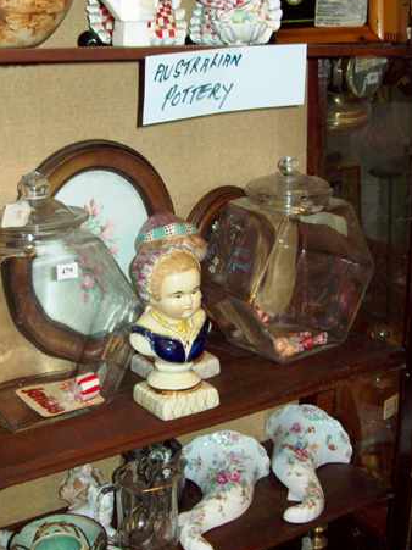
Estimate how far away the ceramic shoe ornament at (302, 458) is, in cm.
133.0
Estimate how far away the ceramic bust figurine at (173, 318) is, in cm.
102.8
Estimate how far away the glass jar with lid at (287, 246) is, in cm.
122.1
